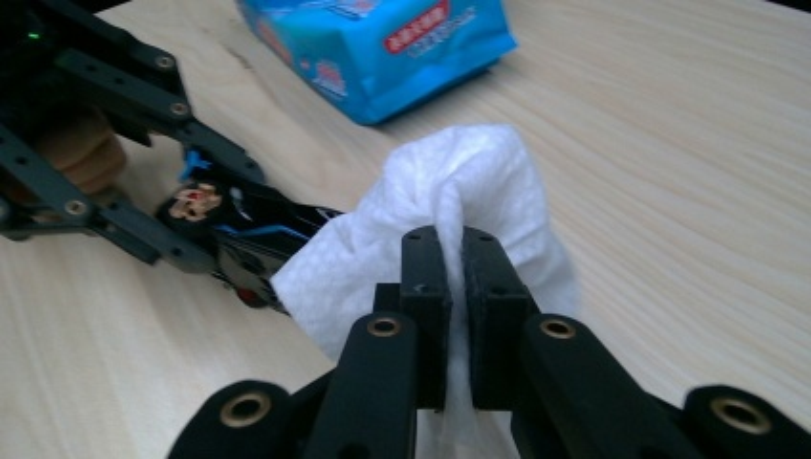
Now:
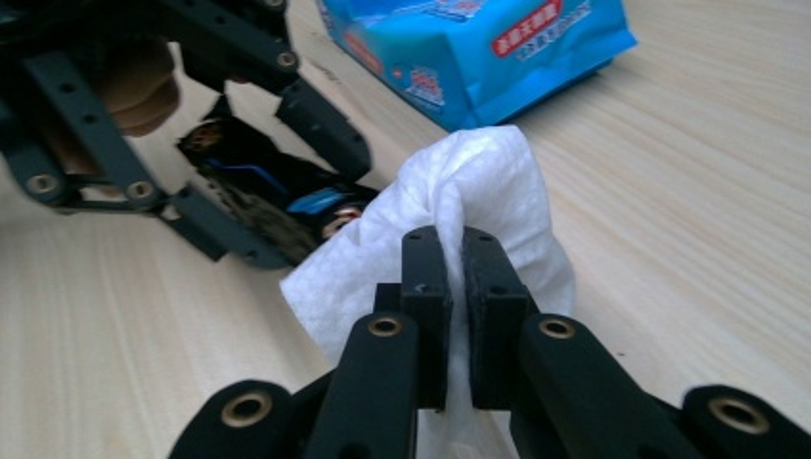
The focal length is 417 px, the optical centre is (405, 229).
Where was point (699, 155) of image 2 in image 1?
[561, 145]
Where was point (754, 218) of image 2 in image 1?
[595, 198]
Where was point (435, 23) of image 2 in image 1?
[332, 20]
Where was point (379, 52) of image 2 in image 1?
[288, 44]
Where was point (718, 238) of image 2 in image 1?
[566, 214]
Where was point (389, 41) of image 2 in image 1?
[294, 33]
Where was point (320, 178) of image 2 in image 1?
moved
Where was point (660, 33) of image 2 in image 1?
[545, 36]
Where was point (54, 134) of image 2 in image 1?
moved
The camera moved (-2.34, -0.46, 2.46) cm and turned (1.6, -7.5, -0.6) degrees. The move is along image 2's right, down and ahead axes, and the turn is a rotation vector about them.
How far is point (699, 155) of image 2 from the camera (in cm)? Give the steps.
Match in image 1: (561, 145)
Lens distortion: small
With the camera's turn undone = (561, 145) rotated by (-1.6, 7.5, 0.6) degrees = (627, 154)
Disparity in x = 627 - 699 = -72 px
Pixels from centre = 627 - 405 = 222 px
Depth = (focal length × move right - pixels from centre × move ahead) / disparity = (417 × (-2.34) - 222 × 2.46) / (-72) = (-975.78 - 546.12) / (-72) = -1521.9 / (-72) = 21.1 cm
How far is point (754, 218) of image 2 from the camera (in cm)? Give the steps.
Match in image 1: (595, 198)
Lens distortion: small
With the camera's turn undone = (595, 198) rotated by (-1.6, 7.5, 0.6) degrees = (665, 210)
Disparity in x = 665 - 754 = -89 px
Pixels from centre = 665 - 405 = 260 px
Depth = (focal length × move right - pixels from centre × move ahead) / disparity = (417 × (-2.34) - 260 × 2.46) / (-89) = (-975.78 - 639.6) / (-89) = -1615.38 / (-89) = 18.2 cm
